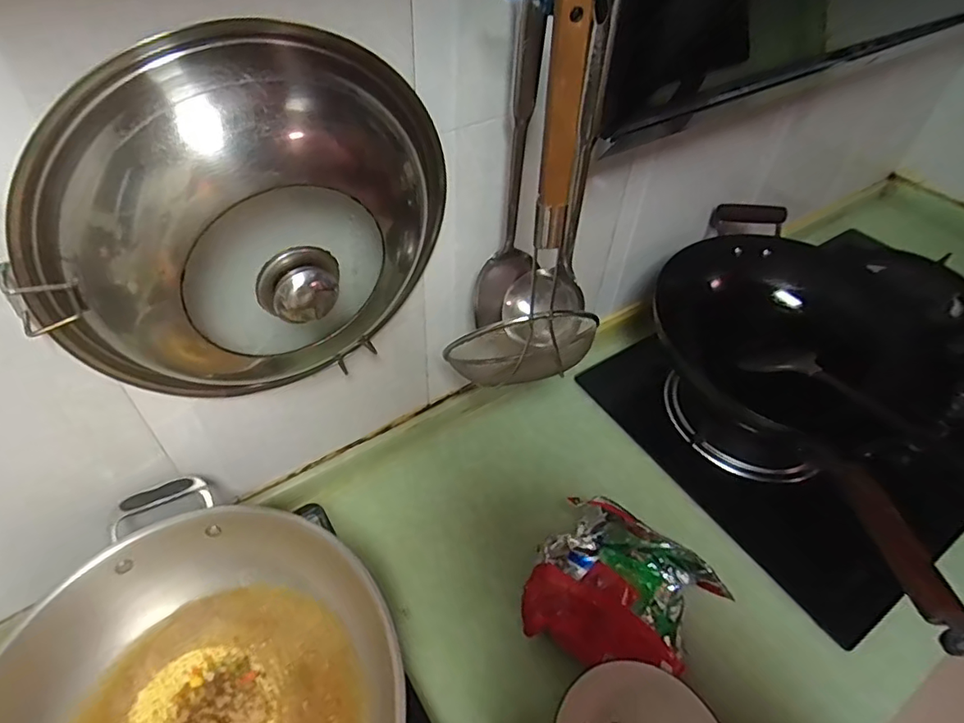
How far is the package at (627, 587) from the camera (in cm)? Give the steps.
Endpoints: (526, 580), (685, 667)
Actual span ≈ 19.1 cm
Span in the image = √((685 − 526)² + (667 − 580)²) = 181 px
Focal length ≈ 550 px
Depth = focal length × actual span / span in the image = 550 × 19.1 / 181 = 58.0 cm
